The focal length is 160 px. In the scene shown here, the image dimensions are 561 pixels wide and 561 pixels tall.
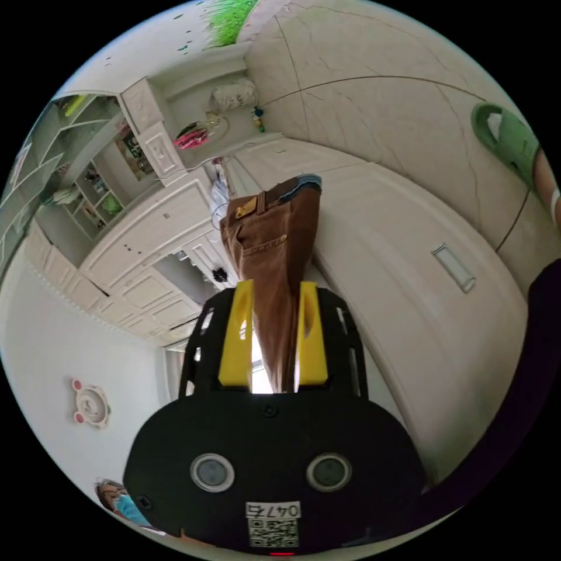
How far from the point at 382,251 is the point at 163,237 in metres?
1.575

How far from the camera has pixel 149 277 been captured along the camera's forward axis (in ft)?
4.690

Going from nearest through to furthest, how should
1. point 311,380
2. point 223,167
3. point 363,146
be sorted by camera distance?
point 311,380 → point 363,146 → point 223,167

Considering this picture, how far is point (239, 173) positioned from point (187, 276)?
72.69 inches

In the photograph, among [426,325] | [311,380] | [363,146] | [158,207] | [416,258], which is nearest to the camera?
[311,380]

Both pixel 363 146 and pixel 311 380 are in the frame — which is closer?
pixel 311 380

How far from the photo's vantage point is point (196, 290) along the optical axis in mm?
2088

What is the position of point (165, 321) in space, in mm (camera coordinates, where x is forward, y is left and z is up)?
(2067, 1744, -544)

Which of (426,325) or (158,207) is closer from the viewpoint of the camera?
(426,325)

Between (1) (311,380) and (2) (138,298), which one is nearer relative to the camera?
(1) (311,380)

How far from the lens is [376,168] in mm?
458

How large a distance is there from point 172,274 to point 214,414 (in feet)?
6.755

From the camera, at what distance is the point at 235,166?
0.649m

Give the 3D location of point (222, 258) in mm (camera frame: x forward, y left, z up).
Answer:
(1606, 612, 267)

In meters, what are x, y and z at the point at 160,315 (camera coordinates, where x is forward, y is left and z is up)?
(1.942, 1.721, -0.433)

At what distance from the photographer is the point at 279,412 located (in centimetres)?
4.4

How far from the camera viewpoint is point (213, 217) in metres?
1.212

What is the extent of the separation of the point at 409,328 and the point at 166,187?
145.8 centimetres

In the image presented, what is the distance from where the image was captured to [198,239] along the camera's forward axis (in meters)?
1.344

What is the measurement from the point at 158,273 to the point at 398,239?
1922 millimetres

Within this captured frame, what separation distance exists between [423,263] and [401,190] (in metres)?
0.290

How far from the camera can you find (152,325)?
2050mm

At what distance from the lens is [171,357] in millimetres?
2633
